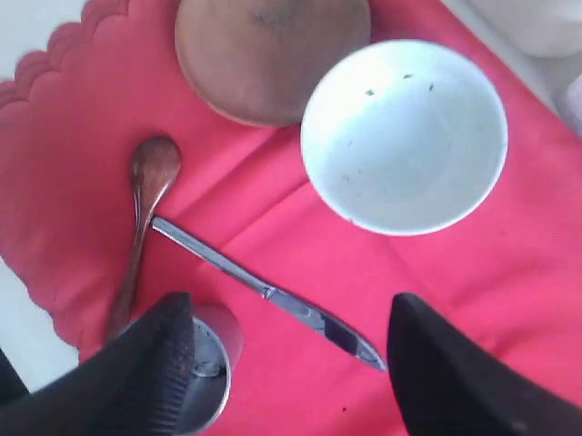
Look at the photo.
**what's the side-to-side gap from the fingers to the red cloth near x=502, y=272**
Right 0.151 m

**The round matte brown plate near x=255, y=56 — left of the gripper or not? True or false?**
True

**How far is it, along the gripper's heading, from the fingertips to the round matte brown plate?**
0.267 m

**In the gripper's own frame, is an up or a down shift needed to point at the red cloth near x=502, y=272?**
Down

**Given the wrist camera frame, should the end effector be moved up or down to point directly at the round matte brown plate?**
Up

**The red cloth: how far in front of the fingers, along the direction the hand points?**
0.179 m

